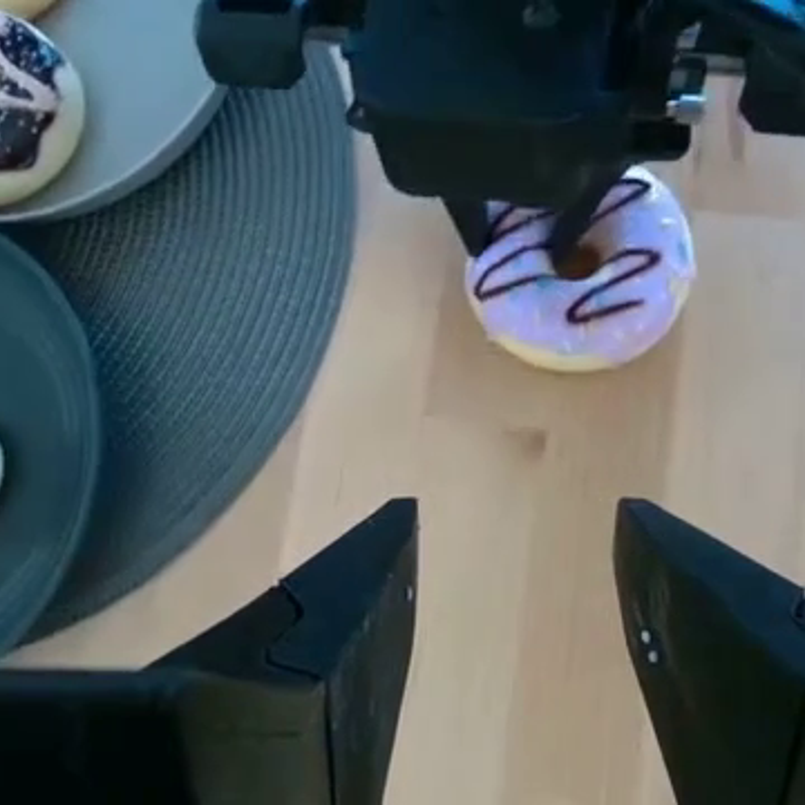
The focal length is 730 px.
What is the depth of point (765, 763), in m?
0.065
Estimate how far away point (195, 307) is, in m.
0.297
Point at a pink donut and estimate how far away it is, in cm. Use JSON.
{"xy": [578, 325], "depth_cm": 26.0}
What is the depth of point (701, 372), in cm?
27.9
